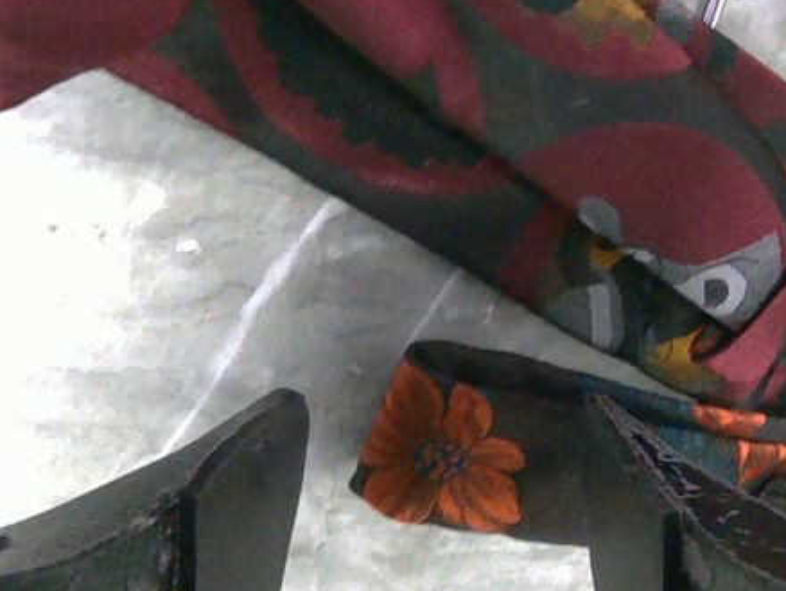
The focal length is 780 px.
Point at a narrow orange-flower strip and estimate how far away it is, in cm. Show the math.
Position in the image: (442, 466)
Endpoints: (371, 429), (513, 484)
Size in the image = sqrt((513 - 371)^2 + (484 - 429)^2) = 152 px
True size: about 3.2 cm
Distance = focal length * true size / size in the image = 780 * 3.2 / 152 = 16.4 cm
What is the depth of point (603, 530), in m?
0.121
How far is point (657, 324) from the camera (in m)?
0.162
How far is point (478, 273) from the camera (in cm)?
15.0
